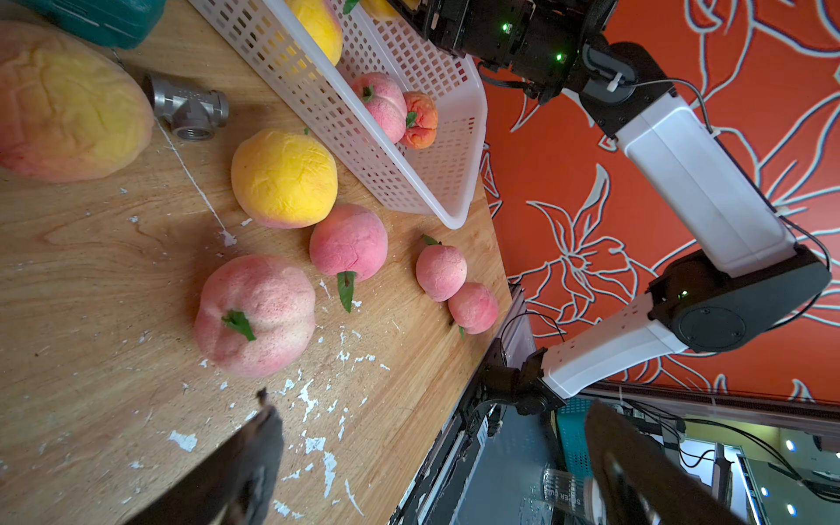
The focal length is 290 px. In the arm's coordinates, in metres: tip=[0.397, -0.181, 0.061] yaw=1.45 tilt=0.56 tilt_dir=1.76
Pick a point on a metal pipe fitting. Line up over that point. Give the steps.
Metal pipe fitting: at (194, 110)
Where the gripper would land: (304, 245)
Gap right in the picture ≈ -0.063 m
Gap up in the picture ≈ 0.105 m
Picture right, in the arm's axes = (cos(yaw), sin(yaw)) = (cos(1.45), sin(1.45)) = (0.121, 0.993)
Picture up, in the arm's axes = (-sin(yaw), cos(yaw)) = (-0.993, 0.121)
Move = gap right · picture right + gap up · picture up = -0.063 · (0.121, 0.993) + 0.105 · (-0.993, 0.121) = (-0.112, -0.050) m
Goal = tip + move = (0.397, -0.181) + (-0.112, -0.050) = (0.285, -0.231) m
Length of the move = √((-0.112)² + (-0.050)²) = 0.123 m
Lined up to begin with (within 0.02 m)? 0.123 ≥ 0.02, so no
